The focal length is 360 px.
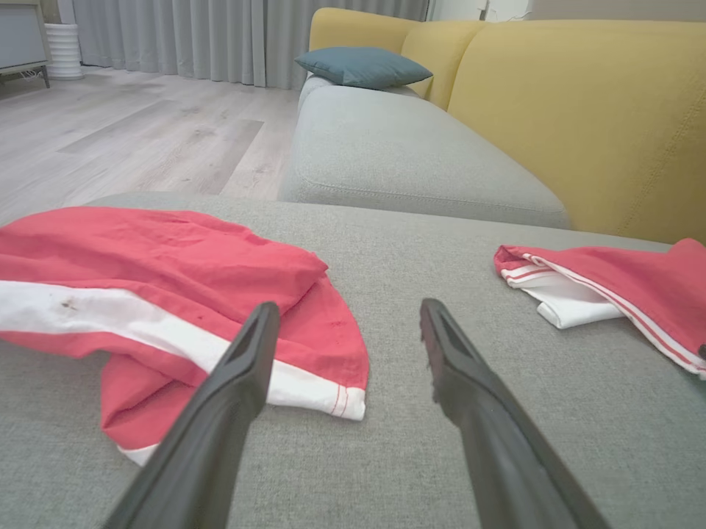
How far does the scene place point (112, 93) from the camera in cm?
238.6

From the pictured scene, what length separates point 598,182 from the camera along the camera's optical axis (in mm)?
688

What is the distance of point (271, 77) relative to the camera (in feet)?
11.20

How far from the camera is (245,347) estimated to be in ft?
0.28

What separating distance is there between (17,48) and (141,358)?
2953 mm

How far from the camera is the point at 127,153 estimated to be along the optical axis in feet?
4.95

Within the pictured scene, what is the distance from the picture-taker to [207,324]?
0.21 metres

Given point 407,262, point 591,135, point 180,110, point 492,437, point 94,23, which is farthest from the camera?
point 94,23

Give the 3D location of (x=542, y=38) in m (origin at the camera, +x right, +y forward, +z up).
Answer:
(0.507, 0.973, 0.607)

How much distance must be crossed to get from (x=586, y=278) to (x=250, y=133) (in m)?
2.00

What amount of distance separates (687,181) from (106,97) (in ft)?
9.53

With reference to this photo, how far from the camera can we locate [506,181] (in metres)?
0.71

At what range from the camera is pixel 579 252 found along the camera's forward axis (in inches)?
13.63

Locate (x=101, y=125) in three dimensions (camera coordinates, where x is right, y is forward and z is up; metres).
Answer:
(-1.275, 1.792, 0.708)

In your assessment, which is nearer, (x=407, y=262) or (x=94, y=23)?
(x=407, y=262)

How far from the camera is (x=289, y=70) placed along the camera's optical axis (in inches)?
133.79

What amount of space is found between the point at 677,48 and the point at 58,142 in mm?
2044

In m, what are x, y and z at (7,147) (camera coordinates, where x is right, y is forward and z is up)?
(-1.407, 1.402, 0.481)

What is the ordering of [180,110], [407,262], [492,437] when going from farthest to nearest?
[180,110] > [407,262] > [492,437]

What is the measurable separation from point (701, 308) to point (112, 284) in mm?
411

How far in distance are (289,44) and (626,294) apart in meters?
3.69

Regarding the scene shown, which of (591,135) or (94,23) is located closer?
(591,135)

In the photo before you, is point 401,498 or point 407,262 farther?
point 407,262
